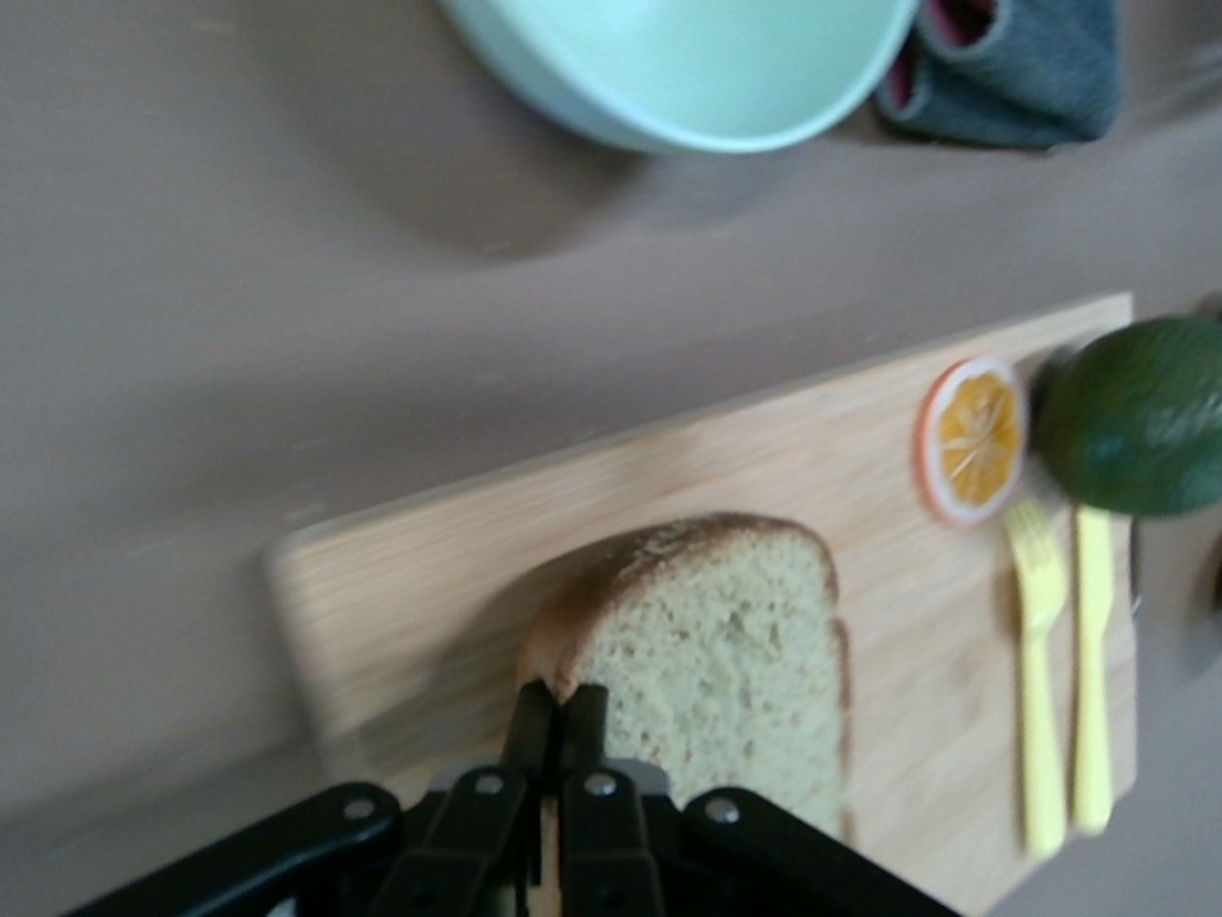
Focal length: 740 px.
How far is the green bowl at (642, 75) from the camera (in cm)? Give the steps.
Real span: about 8.5 cm
Opposite edges: (501, 76), (881, 76)
Apparent span = 881 - 501 = 380 px
Depth = focal length * real span / apparent span = 740 * 8.5 / 380 = 16.6 cm
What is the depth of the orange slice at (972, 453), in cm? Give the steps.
Real span: about 5.8 cm
Opposite edges: (972, 358), (972, 522)
Apparent span = 522 - 358 = 164 px
Depth = focal length * real span / apparent span = 740 * 5.8 / 164 = 26.2 cm
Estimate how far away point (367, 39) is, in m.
0.167
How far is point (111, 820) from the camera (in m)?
0.162
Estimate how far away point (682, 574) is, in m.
0.172
